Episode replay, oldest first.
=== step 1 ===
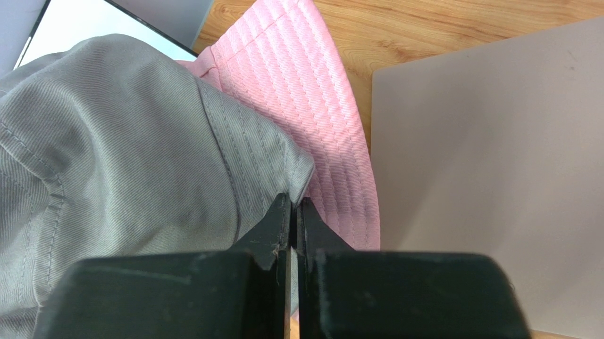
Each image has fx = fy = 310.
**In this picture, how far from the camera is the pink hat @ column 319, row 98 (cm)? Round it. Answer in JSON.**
{"value_cm": 14}

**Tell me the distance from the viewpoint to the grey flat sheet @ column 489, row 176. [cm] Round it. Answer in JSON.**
{"value_cm": 25}

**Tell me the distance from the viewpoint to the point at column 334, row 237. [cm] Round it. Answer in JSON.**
{"value_cm": 9}

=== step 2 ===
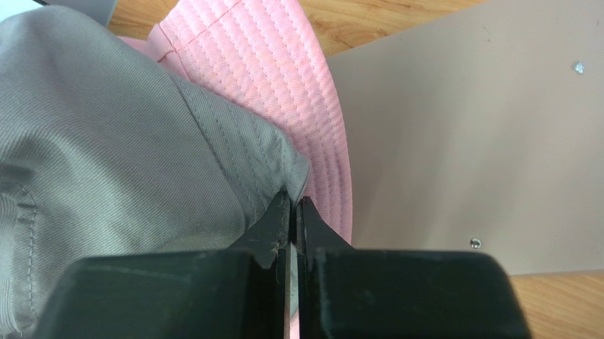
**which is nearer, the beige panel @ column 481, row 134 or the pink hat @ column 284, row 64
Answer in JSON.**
{"value": "pink hat"}

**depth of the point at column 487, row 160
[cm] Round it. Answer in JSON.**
{"value_cm": 25}

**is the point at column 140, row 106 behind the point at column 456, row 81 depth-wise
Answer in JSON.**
{"value": false}

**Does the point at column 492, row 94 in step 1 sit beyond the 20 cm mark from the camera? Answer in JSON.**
{"value": true}

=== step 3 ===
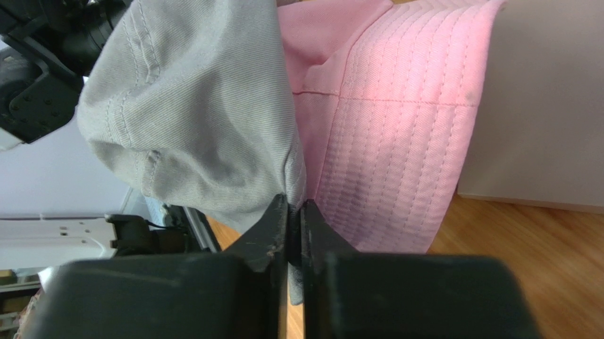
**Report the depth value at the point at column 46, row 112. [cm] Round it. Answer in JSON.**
{"value_cm": 28}

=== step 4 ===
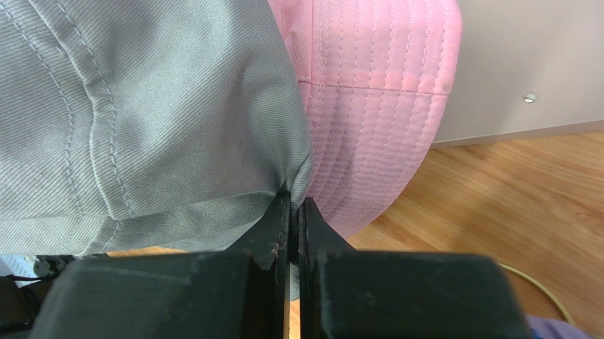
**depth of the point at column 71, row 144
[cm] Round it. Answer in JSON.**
{"value_cm": 9}

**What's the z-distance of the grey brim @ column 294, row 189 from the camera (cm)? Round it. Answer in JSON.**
{"value_cm": 13}

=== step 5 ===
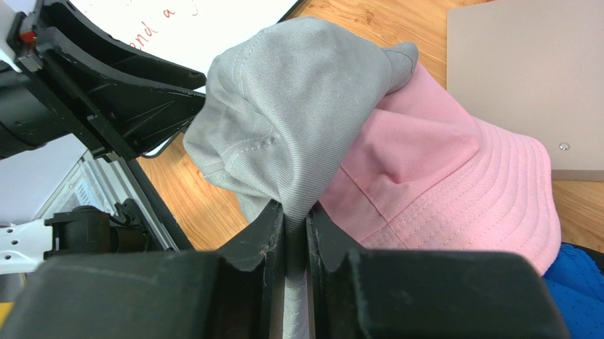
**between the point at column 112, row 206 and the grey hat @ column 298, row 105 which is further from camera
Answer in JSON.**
{"value": "point at column 112, row 206"}

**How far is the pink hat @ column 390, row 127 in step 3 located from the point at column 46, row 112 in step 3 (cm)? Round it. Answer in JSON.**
{"value_cm": 31}

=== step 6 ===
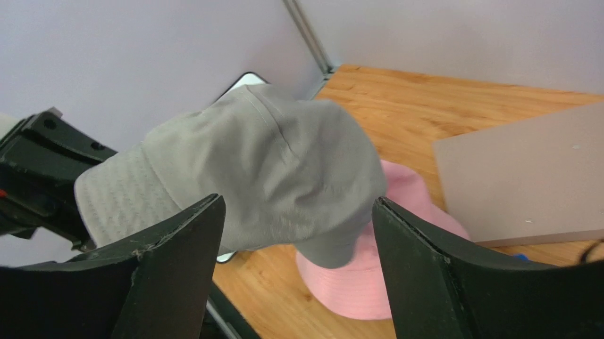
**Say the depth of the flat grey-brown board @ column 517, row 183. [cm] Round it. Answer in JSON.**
{"value_cm": 51}

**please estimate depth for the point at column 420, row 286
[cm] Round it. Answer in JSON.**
{"value_cm": 9}

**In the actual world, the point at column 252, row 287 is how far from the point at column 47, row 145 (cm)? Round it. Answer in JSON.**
{"value_cm": 53}

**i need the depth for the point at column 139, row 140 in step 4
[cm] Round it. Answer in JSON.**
{"value_cm": 10}

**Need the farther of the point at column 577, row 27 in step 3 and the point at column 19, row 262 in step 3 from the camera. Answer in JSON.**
{"value": "point at column 19, row 262 in step 3"}

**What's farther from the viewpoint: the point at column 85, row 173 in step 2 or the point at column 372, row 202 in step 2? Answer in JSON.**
{"value": "point at column 372, row 202 in step 2"}

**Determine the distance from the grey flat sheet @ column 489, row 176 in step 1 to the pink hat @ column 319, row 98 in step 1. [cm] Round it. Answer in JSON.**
{"value_cm": 19}

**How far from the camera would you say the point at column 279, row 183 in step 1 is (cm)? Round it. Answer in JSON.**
{"value_cm": 14}

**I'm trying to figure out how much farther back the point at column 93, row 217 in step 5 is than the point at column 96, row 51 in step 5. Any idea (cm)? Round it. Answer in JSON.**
{"value_cm": 20}

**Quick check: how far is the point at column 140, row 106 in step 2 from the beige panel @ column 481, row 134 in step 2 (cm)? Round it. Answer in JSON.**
{"value_cm": 26}

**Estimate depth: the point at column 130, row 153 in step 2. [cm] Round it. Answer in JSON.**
{"value_cm": 14}

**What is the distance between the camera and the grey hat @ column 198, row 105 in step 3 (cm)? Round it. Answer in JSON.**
{"value_cm": 13}

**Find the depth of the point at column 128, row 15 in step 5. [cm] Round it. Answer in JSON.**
{"value_cm": 51}

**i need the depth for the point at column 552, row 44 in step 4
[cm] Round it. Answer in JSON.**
{"value_cm": 23}

